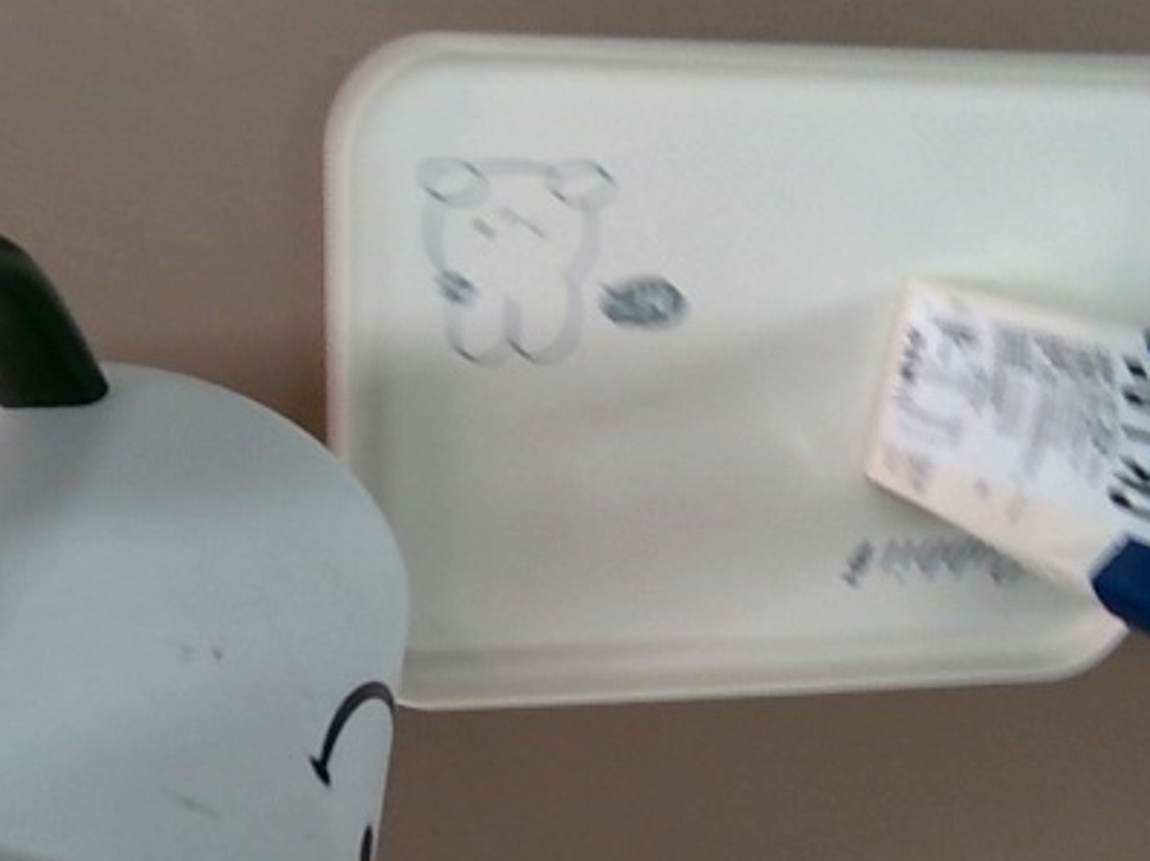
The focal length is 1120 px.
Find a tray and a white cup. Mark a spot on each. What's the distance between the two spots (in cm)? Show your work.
Tray: pixel (625, 258), depth ≈ 36.4 cm
White cup: pixel (41, 772), depth ≈ 11.1 cm
Gap across the image ≈ 15.3 cm
Depth gap = 36.4 − 11.1 = 25.3 cm
Straight-line distance = √(gap across the image² + depth gap²) = √(15.3² + 25.3²) = 29.6 cm
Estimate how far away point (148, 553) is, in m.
0.135
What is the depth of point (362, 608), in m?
0.156
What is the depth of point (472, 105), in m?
0.342
